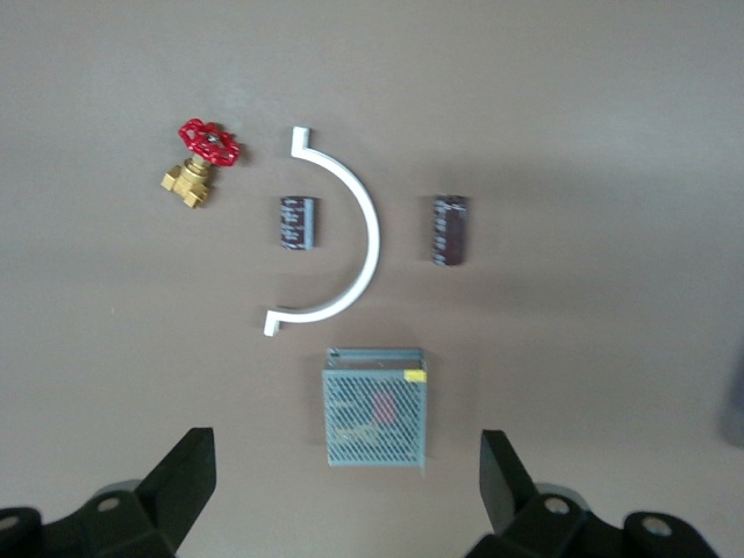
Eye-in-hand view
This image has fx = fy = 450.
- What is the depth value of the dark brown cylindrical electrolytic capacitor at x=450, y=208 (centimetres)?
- It's 40.0 centimetres away.
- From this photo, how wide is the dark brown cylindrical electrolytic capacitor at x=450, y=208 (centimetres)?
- Roughly 2.9 centimetres.
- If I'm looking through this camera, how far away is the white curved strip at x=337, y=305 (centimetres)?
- Roughly 43.1 centimetres from the viewpoint.
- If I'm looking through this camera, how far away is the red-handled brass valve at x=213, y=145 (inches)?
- I'd say 14.8 inches.
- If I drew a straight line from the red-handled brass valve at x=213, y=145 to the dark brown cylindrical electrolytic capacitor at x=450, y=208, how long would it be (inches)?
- Somewhere around 8.2 inches.
